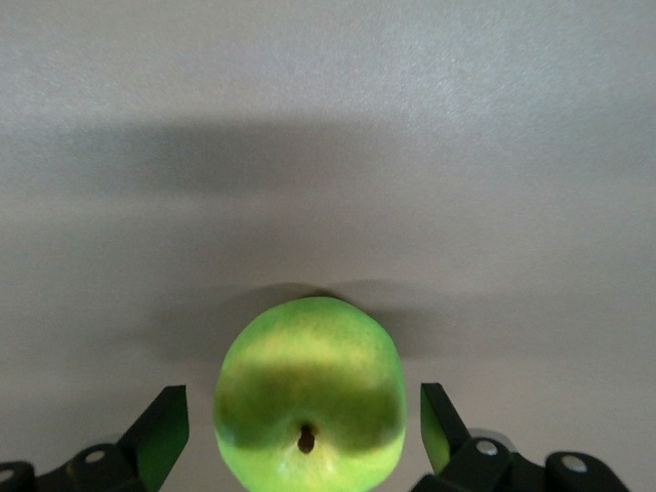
The lateral shift required before the jaws line up with the apple near column 309, row 405 is 0.3 cm to the right.
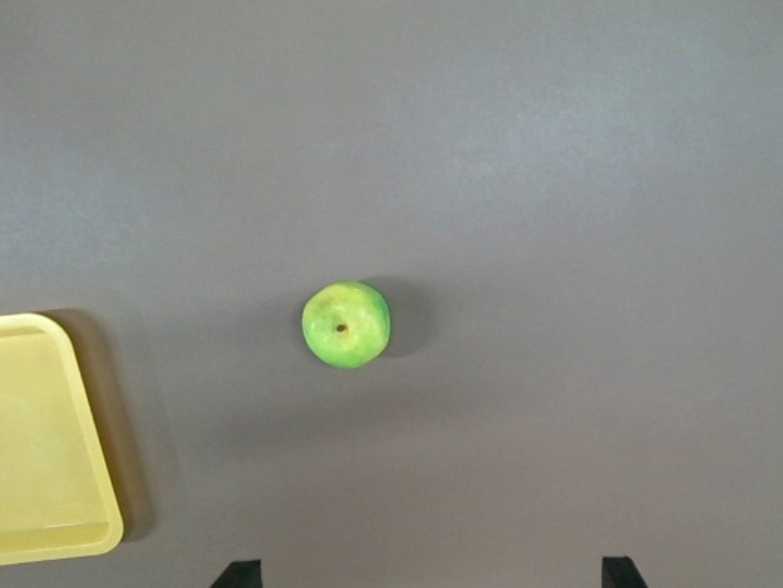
The lateral shift required before the jaws line up with the apple near column 344, row 326 is 9.8 cm to the left.
